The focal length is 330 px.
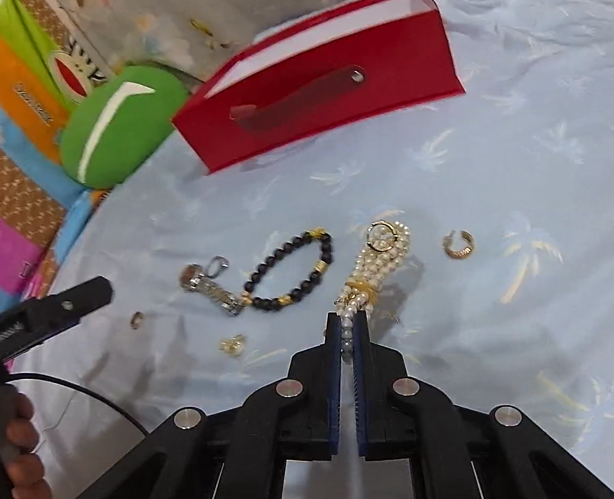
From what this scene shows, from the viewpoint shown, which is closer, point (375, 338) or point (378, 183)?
point (375, 338)

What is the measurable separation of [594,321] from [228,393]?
207 mm

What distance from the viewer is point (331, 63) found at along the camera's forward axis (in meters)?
0.277

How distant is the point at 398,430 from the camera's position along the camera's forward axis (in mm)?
67

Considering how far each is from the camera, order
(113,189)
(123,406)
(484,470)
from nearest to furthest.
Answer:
(484,470) → (123,406) → (113,189)

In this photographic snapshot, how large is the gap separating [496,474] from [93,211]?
0.822 metres

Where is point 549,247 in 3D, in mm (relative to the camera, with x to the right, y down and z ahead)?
(131, -1, 143)

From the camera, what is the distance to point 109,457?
198 millimetres

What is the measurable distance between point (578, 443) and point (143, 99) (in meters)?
0.868

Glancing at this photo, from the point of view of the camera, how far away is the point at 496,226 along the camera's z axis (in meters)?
0.169

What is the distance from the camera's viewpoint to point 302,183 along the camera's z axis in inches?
11.48

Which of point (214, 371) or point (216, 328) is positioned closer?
point (214, 371)

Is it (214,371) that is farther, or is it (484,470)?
(214,371)

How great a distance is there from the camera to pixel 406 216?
20.8 cm

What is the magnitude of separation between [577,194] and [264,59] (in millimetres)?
522

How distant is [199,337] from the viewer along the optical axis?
0.757 feet

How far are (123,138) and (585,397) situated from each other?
32.60 inches

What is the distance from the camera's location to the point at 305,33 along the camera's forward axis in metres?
0.456

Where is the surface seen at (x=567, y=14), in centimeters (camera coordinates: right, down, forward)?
(38.8, -37.0, 28.4)

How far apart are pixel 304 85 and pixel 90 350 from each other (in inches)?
14.61

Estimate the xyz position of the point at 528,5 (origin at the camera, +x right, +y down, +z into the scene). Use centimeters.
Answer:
(32.6, -38.0, 31.0)

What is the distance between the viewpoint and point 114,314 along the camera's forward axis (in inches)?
12.51

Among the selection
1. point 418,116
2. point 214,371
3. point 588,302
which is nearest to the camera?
point 588,302
